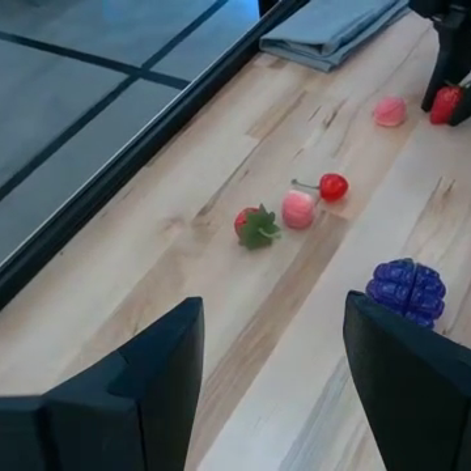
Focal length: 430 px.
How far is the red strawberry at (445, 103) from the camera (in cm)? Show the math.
Real size: about 3.4 cm
Edge pixels: (439, 123), (451, 87)
Size in the image = sqrt((451 - 439)^2 + (123 - 87)^2) = 38 px
Distance from the camera = focal length * real size / size in the image = 430 * 3.4 / 38 = 38.5 cm
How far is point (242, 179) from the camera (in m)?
0.415
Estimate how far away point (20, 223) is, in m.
1.688
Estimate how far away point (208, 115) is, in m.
0.486
